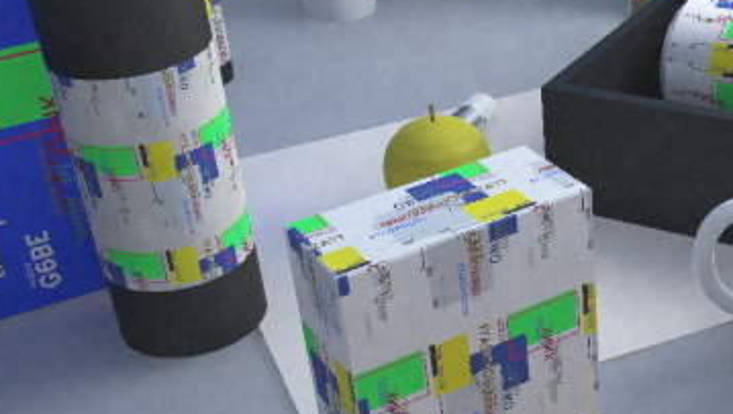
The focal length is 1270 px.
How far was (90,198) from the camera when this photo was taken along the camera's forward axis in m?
0.62

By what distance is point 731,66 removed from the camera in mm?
738

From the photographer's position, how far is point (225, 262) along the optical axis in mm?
635

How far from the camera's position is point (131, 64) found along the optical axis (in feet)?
1.89

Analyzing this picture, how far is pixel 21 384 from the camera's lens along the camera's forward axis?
0.65m

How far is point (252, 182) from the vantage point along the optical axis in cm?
81.1
